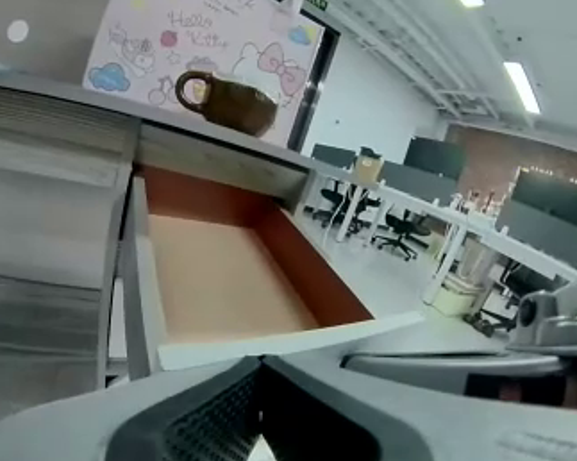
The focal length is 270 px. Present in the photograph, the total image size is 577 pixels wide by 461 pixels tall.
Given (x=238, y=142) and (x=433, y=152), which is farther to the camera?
(x=433, y=152)

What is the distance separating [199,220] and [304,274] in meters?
0.148

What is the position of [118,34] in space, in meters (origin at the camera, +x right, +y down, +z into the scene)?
(-0.230, -0.272, 0.279)

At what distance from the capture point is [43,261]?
0.422m

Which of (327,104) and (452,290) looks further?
(327,104)

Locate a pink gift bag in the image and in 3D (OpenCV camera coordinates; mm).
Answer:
(199,40), at (-131, -288, 340)

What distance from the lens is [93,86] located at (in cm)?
29.1

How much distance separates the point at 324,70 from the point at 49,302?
3.952 metres

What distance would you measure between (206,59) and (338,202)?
127.23 inches

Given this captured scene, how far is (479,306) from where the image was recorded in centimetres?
213.5

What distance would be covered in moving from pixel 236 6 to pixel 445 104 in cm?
526.2

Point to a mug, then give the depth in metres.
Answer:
(225, 100), 0.294 metres

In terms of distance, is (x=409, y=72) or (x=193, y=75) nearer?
(x=193, y=75)

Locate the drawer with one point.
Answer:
(218, 276)

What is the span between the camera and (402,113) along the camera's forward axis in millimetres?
4269

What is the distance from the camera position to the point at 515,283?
1.883 meters

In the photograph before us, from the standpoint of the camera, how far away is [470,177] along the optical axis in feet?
14.844

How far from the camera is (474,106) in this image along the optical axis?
4.168m

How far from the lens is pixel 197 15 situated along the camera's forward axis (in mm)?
322

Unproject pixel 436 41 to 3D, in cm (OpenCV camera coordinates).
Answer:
(186.2, -229.7, 270.4)
